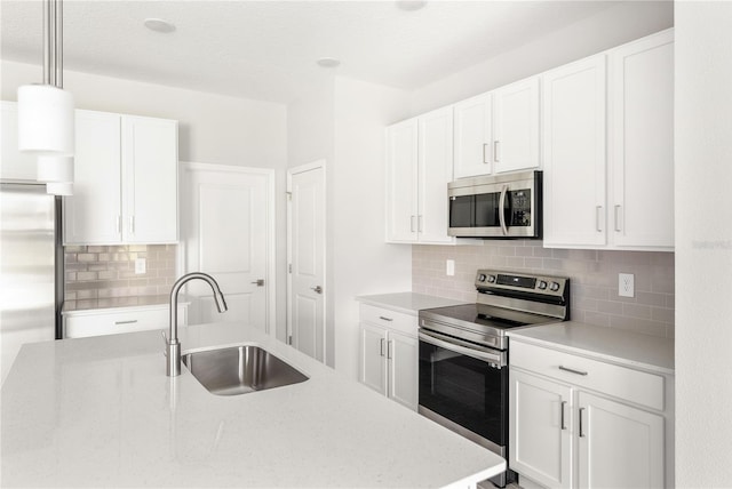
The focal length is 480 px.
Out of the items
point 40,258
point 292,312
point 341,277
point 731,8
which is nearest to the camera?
point 731,8

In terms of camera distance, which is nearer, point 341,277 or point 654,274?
point 654,274

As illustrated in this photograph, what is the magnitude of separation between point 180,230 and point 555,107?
3081 millimetres

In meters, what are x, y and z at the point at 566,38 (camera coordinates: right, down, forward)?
(1.24, -1.27, 2.97)

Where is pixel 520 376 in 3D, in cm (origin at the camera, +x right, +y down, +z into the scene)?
(81, 69, 252)

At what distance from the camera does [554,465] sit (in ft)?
7.75

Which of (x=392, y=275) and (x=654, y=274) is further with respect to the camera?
(x=392, y=275)

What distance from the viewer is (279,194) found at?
185 inches

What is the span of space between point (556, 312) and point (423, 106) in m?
2.09

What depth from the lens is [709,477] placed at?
65.7 inches

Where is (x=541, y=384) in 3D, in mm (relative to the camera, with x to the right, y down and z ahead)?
(878, 701, 2410)

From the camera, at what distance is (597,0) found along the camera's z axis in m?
2.62

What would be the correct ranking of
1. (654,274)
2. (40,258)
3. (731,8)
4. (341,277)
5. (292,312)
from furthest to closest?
(292,312) > (341,277) > (40,258) > (654,274) > (731,8)

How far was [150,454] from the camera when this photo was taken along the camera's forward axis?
1.19 metres

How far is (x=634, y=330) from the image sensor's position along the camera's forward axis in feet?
8.52

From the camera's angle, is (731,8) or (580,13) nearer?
(731,8)

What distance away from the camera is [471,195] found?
3.15 meters

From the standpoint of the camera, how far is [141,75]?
3.86 meters

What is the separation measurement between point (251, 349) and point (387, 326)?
1535 millimetres

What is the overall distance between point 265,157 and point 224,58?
49.5 inches

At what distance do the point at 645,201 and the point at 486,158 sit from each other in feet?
3.45

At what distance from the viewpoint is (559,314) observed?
2.92 meters

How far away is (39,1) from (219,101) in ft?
5.92
